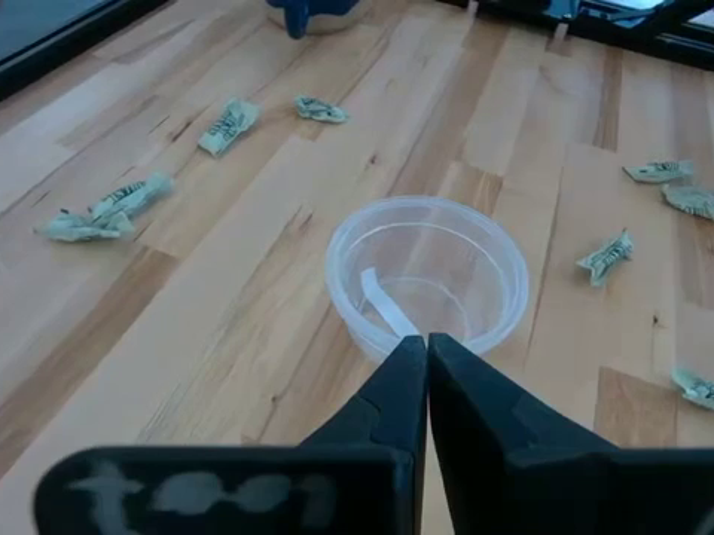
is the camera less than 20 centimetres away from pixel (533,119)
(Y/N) N
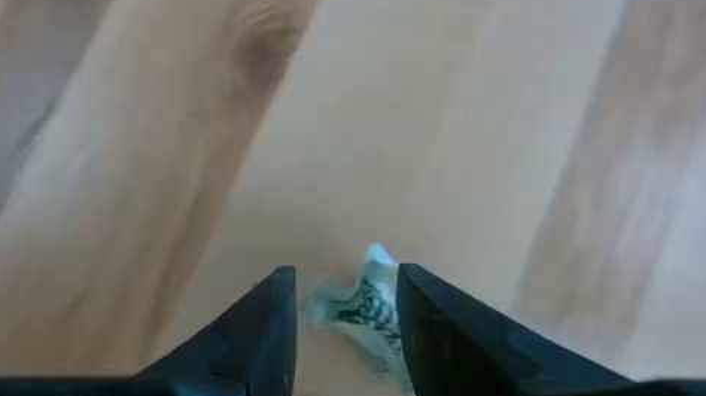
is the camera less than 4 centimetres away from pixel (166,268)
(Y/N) N
